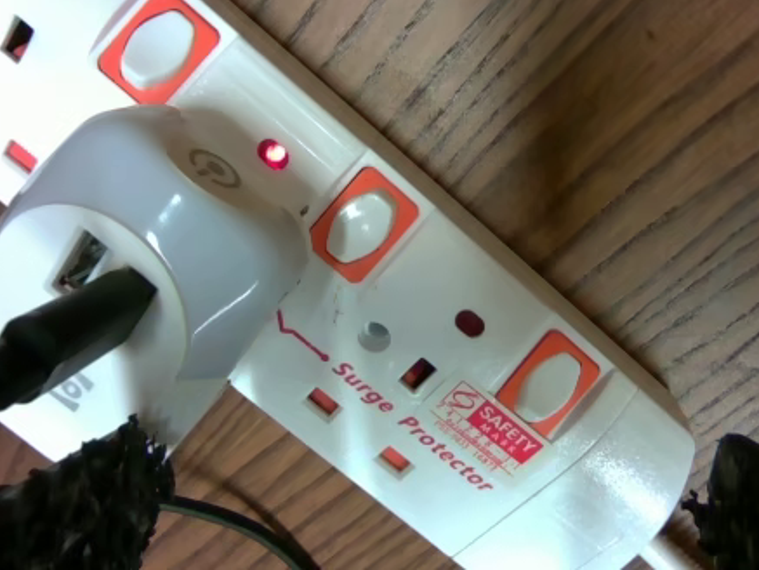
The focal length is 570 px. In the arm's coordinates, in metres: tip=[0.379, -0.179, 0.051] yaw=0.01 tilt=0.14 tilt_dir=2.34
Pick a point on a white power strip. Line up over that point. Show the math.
White power strip: pixel (428, 364)
Spot straight below the gripper: (453, 369)
Gap right in the picture ≈ -0.006 m
Gap up in the picture ≈ 0.000 m
Picture right, in the arm's axes = (cos(yaw), sin(yaw)) = (cos(0.01), sin(0.01)) = (1.000, 0.010)
Picture up, in the arm's axes = (-sin(yaw), cos(yaw)) = (-0.010, 1.000)
Move = gap right × picture right + gap up × picture up = -0.006 × (1.000, 0.010) + 0.000 × (-0.010, 1.000) = (-0.006, 0.000) m
New position = tip + move = (0.379, -0.179) + (-0.006, 0.000) = (0.373, -0.179) m
Length of the move = √((-0.006)² + 0.000²) = 0.006 m
Lined up before the move (within 0.02 m)? 0.006 < 0.02, so yes
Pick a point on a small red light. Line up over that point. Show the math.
Small red light: pixel (273, 152)
Spot straight below the gripper: (453, 369)
Gap right in the picture ≈ -0.038 m
Gap up in the picture ≈ 0.046 m
Picture right, in the arm's axes = (cos(yaw), sin(yaw)) = (cos(0.01), sin(0.01)) = (1.000, 0.010)
Picture up, in the arm's axes = (-sin(yaw), cos(yaw)) = (-0.010, 1.000)
Move = gap right × picture right + gap up × picture up = -0.038 × (1.000, 0.010) + 0.046 × (-0.010, 1.000) = (-0.038, 0.046) m
New position = tip + move = (0.379, -0.179) + (-0.038, 0.046) = (0.341, -0.133) m
Length of the move = √((-0.038)² + 0.046²) = 0.060 m
Lined up before the move (within 0.02 m)? 0.060 ≥ 0.02, so no
